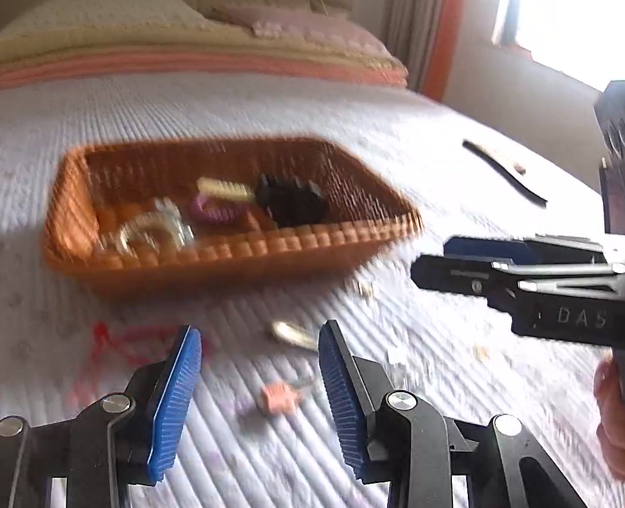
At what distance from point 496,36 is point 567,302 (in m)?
2.143

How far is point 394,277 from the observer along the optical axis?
322 mm

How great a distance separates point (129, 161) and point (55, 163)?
166mm

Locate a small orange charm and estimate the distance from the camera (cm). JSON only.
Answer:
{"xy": [280, 397], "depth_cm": 19.0}

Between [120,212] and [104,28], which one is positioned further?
[104,28]

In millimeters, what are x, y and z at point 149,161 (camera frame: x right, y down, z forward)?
(-152, -88, 312)

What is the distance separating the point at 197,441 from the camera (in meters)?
0.166

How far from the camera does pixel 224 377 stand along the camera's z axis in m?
0.203

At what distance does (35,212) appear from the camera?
28.0 cm

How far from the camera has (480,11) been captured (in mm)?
1599

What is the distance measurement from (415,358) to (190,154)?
0.884 feet

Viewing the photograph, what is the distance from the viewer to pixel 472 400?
223mm

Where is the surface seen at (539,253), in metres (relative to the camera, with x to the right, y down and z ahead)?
(0.132, 0.001, 0.182)

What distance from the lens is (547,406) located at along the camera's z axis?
22.8 cm

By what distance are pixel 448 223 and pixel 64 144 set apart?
53.3cm

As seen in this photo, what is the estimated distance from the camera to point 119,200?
0.305 m

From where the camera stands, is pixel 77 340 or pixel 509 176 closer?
pixel 77 340

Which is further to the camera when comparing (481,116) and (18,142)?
(481,116)
